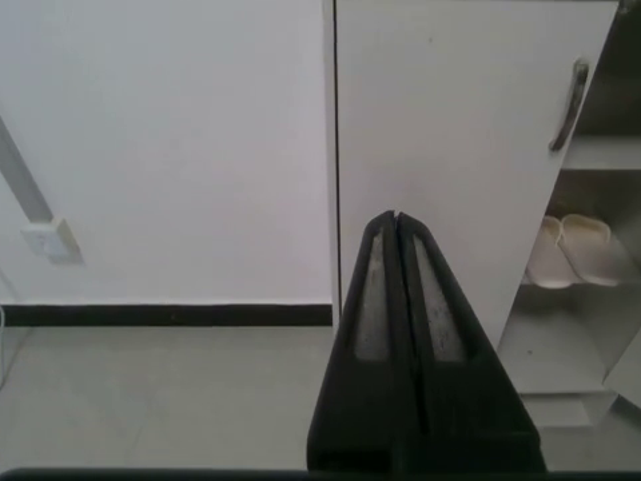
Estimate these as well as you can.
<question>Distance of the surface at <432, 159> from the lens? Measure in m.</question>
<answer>Looks like 0.515 metres.</answer>
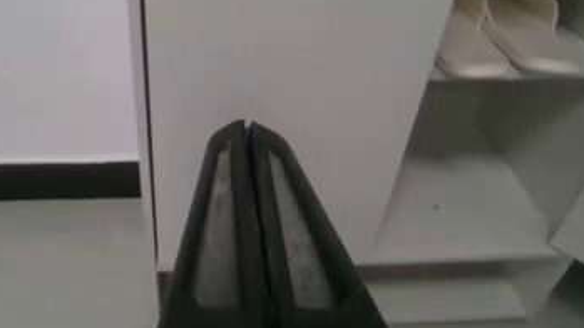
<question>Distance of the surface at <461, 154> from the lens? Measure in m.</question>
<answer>Looks like 0.927 metres.</answer>
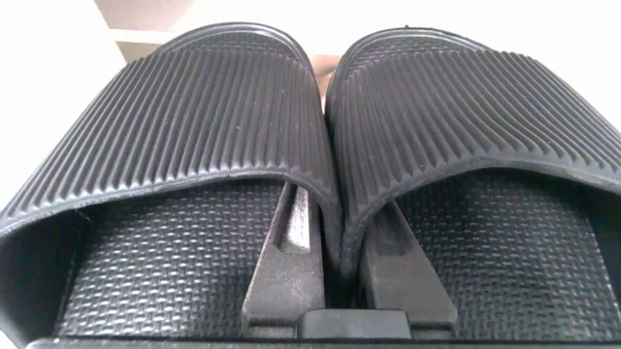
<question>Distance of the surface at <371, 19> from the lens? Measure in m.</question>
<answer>Looks like 0.295 metres.</answer>
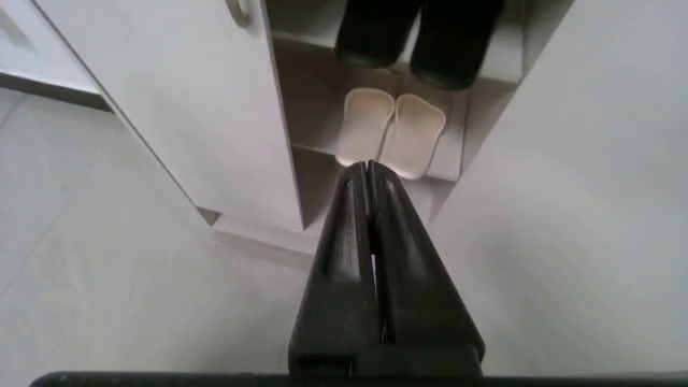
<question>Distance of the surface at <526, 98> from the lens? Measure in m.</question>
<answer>Looks like 0.364 metres.</answer>
